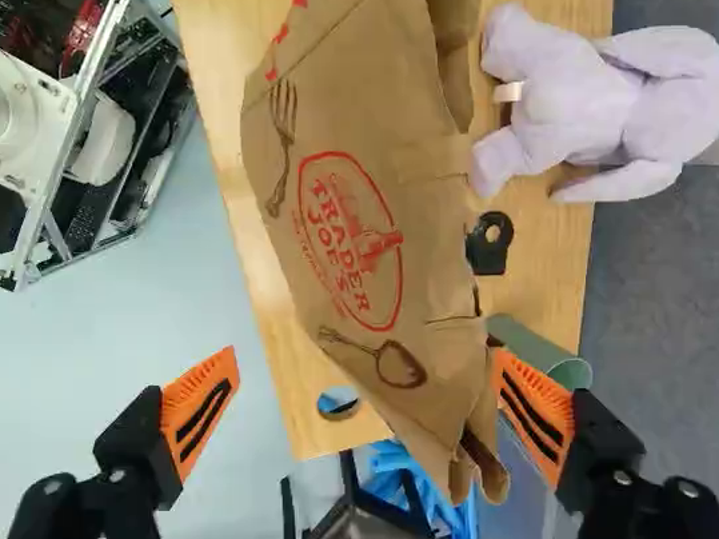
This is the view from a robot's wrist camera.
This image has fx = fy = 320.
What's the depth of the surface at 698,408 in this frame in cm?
The depth is 50.0 cm.
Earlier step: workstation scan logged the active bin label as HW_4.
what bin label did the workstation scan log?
The scan logged the bin label HW_4.
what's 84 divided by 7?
12
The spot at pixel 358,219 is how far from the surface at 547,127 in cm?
Around 28.3 cm, point to point.
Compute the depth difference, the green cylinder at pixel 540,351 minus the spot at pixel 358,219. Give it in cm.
Around 17.6 cm deeper.
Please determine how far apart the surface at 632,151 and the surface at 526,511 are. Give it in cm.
About 122.1 cm apart.
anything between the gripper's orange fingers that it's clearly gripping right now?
No, the fingers are open and not clearly gripping anything.
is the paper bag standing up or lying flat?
lying flat
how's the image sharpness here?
a bit soft, but readable
